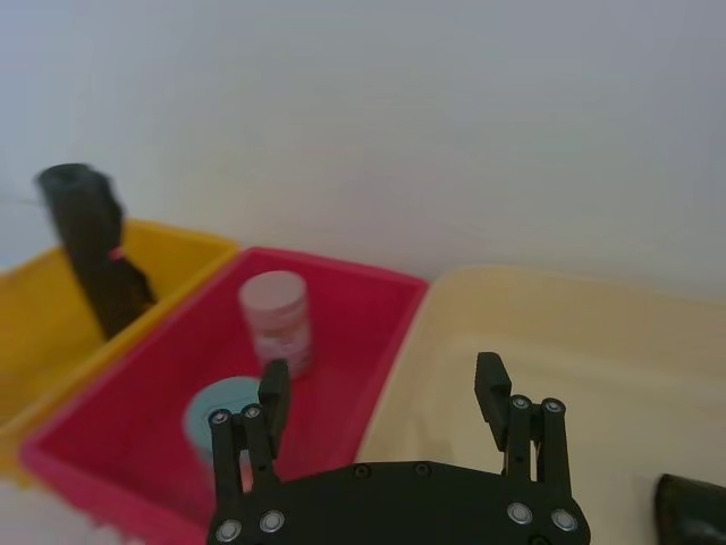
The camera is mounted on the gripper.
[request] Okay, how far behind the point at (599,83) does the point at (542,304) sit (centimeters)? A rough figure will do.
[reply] 6
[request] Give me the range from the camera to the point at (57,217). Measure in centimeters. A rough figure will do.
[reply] 33
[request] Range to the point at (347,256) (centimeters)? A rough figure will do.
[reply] 49
